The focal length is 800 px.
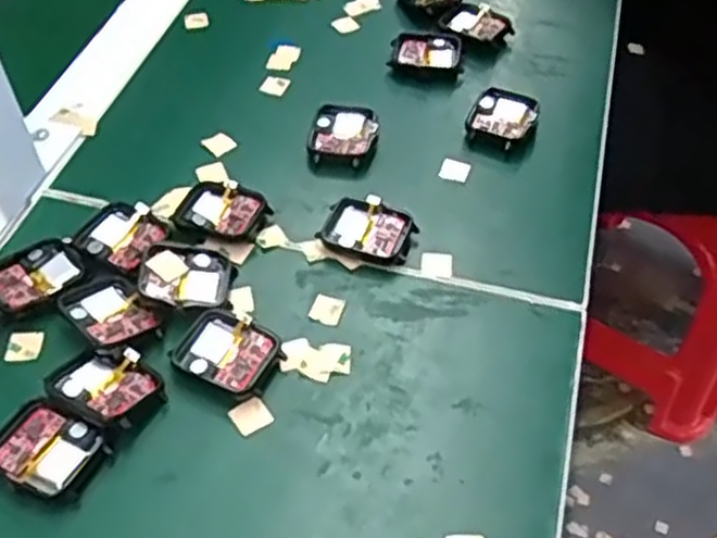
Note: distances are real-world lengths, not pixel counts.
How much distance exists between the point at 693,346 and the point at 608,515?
256 mm

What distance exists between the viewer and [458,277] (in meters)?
0.407

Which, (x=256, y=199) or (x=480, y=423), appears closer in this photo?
(x=480, y=423)

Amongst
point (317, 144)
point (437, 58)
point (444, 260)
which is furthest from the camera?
point (437, 58)

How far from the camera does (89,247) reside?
408mm

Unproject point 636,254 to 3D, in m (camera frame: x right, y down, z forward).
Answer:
(0.484, -0.025, 1.382)

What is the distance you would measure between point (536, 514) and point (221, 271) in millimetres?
188

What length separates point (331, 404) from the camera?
359mm

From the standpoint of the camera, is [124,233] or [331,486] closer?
[331,486]

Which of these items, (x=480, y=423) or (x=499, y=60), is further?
(x=499, y=60)

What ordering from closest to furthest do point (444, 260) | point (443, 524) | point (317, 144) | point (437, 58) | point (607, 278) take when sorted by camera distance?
point (443, 524)
point (444, 260)
point (317, 144)
point (437, 58)
point (607, 278)

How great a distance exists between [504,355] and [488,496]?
7.1 cm

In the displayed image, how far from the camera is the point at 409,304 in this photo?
39.6 centimetres

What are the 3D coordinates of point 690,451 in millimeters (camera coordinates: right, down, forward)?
(479, 263, 1147)

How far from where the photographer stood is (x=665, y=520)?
3.500ft

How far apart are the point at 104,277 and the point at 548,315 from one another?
0.219 meters

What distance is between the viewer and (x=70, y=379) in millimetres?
352

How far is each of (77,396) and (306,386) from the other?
0.324 feet

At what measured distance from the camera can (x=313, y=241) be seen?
0.415 meters

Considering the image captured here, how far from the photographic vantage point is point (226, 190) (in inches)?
17.06

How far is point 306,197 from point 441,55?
14.3cm

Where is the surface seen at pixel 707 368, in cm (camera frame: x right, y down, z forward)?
(48.2, 13.8, 109.5)

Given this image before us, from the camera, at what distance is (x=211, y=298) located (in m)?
0.391
